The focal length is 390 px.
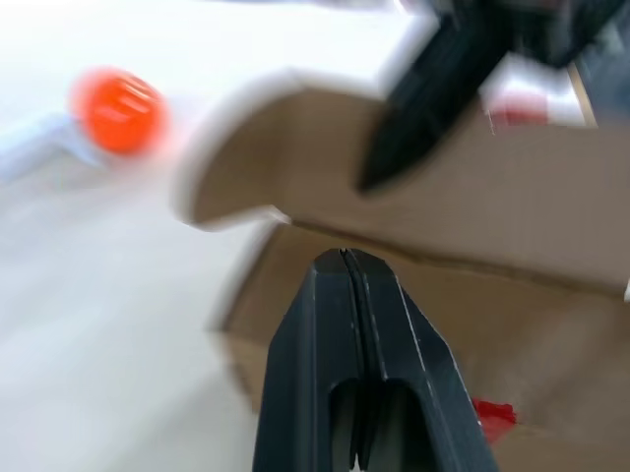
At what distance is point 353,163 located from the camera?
0.524ft

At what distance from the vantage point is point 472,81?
0.139m

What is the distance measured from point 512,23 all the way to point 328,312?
121 mm

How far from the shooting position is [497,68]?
0.454 ft

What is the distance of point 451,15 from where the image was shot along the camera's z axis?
0.132 meters

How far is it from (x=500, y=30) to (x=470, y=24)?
0.41 inches

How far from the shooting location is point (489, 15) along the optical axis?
12.6 cm

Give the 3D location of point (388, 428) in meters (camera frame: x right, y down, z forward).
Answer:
(0.012, 0.030, 0.060)

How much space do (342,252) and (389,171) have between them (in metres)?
0.078

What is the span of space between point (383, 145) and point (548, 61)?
62mm

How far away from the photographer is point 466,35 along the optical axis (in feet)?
0.430

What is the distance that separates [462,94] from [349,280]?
0.339 ft

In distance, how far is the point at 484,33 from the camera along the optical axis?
0.425 feet

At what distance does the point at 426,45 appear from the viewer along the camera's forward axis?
0.140 metres

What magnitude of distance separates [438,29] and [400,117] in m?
0.033

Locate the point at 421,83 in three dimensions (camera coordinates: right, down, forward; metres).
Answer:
(0.039, -0.056, 0.140)

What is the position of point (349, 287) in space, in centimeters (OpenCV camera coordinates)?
(0.6, 0.9, 7.0)

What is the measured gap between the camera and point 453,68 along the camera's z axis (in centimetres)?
13.5
